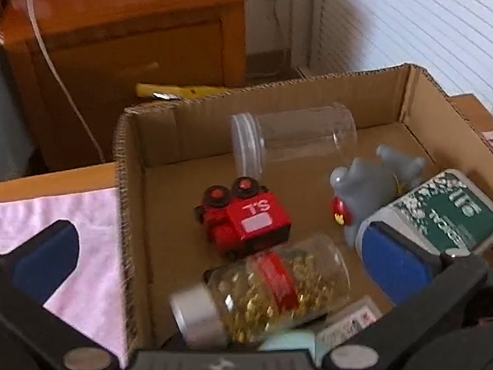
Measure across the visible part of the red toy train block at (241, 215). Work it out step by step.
Actual size ≈ 5.3 cm
Endpoints: (205, 231), (278, 201)
Apparent size = √((278 - 205)² + (231 - 201)²) = 79 px
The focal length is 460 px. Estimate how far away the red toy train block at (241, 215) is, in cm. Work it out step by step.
Distance from the camera = focal length × actual size / apparent size = 460 × 5.3 / 79 = 30.9 cm
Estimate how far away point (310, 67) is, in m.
1.440
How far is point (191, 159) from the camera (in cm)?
37.3
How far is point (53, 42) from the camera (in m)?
0.783
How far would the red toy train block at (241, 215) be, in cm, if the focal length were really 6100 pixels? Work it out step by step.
Distance from the camera = focal length × actual size / apparent size = 6100 × 5.3 / 79 = 409.2 cm
